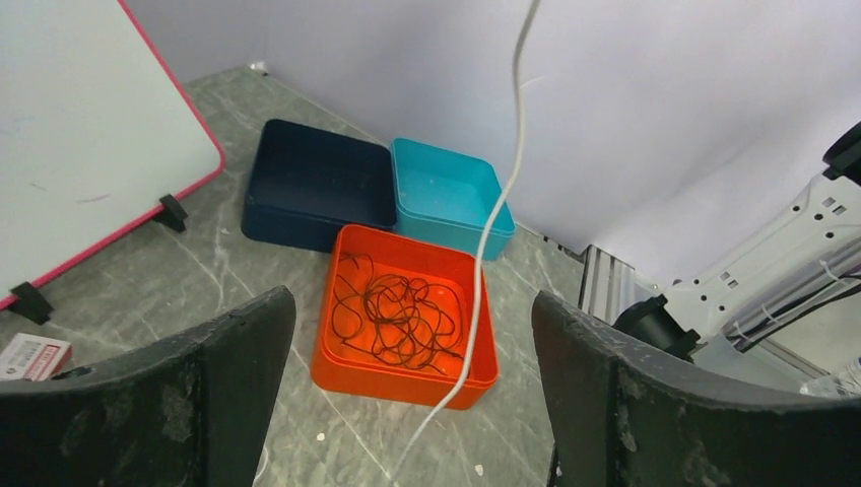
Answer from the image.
[INFO] remaining end effector advance to the orange tray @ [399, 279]: 24 cm
[INFO] fingertips to the whiteboard @ [109, 146] along approach axis: 26 cm
[INFO] the orange tray lateral side vs the fingertips: left
[INFO] the whiteboard @ [109, 146] side relative to gripper (left/right): left
